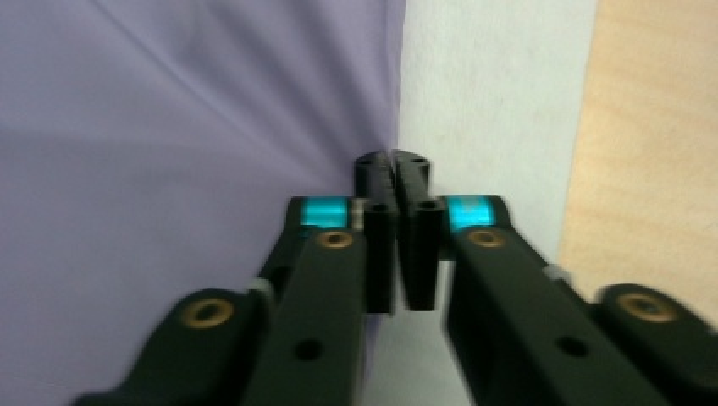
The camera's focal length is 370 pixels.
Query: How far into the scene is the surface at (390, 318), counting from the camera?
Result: 0.100 m
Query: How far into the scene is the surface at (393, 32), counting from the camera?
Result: 0.149 m
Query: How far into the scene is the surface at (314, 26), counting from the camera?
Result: 0.134 m
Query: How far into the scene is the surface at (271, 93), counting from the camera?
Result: 0.125 m
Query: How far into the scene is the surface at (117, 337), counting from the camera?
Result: 0.095 m
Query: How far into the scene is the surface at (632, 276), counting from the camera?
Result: 0.115 m
